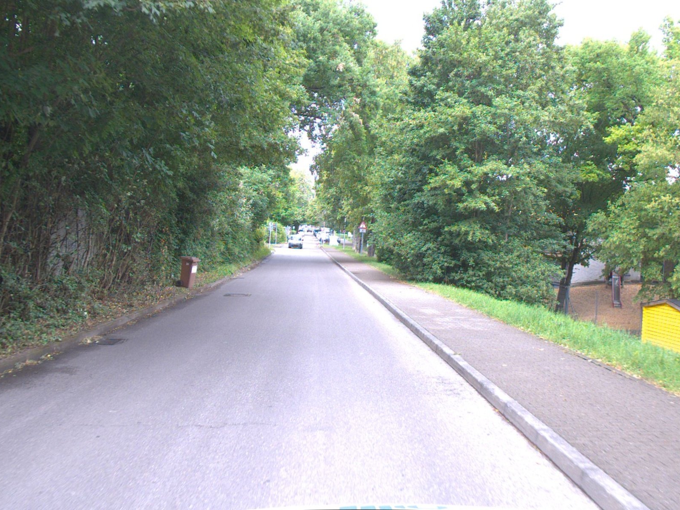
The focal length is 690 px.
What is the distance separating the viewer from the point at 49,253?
1190 cm

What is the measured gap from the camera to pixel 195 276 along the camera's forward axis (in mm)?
21687

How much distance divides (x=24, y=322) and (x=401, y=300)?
35.6 feet

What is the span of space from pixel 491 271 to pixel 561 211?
8.71 m

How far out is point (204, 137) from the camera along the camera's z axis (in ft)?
49.3

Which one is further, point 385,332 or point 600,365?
point 385,332

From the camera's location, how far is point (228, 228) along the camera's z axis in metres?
27.5

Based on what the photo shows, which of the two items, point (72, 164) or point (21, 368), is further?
point (72, 164)

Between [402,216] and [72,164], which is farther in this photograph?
[402,216]

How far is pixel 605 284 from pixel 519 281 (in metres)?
16.7

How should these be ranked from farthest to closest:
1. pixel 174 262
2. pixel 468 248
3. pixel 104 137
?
pixel 468 248 → pixel 174 262 → pixel 104 137

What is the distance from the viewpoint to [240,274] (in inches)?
1287

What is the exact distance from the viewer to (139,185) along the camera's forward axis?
14.4 metres

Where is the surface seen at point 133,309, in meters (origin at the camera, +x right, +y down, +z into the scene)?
(-4.37, 1.10, 14.65)

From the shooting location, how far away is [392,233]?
29048 millimetres

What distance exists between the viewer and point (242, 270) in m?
35.4

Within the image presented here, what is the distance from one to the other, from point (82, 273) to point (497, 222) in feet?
58.3

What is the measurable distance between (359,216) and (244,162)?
3653 centimetres

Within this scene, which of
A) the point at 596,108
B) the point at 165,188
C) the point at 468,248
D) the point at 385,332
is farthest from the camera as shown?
the point at 596,108

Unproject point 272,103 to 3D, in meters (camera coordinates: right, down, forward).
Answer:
(-1.61, -3.44, 16.37)

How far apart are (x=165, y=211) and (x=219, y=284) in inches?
276

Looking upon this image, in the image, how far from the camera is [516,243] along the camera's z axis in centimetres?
2691

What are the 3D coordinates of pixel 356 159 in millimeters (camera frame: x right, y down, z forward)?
(1158, -6239, 46983)
